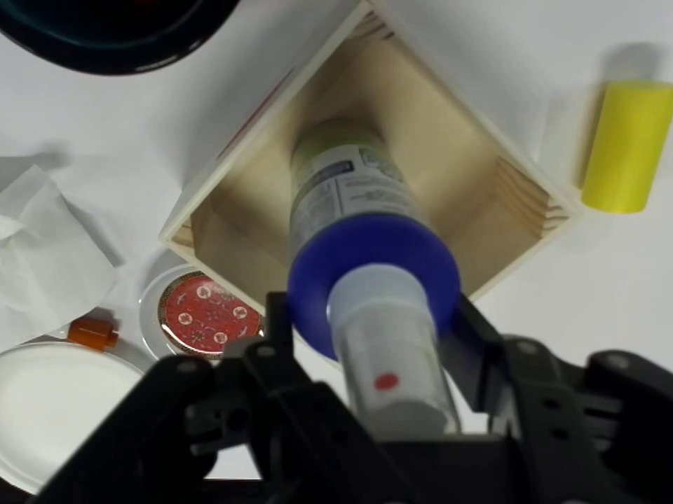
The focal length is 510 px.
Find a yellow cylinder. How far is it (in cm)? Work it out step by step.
Position in the image: (641, 100)
Edges: (614, 212), (645, 80)
Apparent size = sqrt((645 - 614)^2 + (212 - 80)^2) = 136 px
Real size ≈ 6.3 cm
Distance = focal length * real size / apparent size = 510 * 6.3 / 136 = 23.6 cm
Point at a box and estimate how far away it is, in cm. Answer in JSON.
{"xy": [361, 79], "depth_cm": 25.6}
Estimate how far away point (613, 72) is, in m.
0.254
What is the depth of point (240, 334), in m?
0.327
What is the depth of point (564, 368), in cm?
12.5
